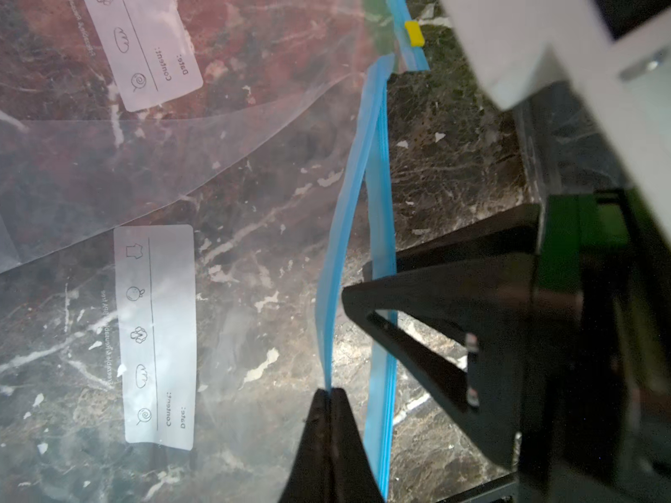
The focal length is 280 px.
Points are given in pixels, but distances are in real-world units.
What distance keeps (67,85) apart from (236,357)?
19.8 centimetres

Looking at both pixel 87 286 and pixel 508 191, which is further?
pixel 508 191

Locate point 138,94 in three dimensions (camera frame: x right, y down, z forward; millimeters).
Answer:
(-129, -96, 178)

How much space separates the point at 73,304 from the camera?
0.182 meters

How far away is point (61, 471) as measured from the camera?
18.8 cm

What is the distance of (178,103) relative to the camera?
7.15 inches

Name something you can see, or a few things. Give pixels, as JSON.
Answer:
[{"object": "yellow slider", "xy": [414, 33]}, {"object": "clear zip-top bag", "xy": [240, 270]}]

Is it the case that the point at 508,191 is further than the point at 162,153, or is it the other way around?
the point at 508,191

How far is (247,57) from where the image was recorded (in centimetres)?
18.5

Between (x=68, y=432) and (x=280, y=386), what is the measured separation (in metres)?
0.141

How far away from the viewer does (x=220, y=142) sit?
0.612 ft

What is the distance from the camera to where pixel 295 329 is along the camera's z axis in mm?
201

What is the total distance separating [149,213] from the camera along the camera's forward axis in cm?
18.4

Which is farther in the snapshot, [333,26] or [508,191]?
[508,191]

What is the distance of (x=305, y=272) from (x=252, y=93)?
12.0 centimetres

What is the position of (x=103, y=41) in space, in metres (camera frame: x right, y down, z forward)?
(-0.149, -0.126, 0.174)

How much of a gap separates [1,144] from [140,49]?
0.103m

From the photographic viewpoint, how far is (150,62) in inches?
7.01
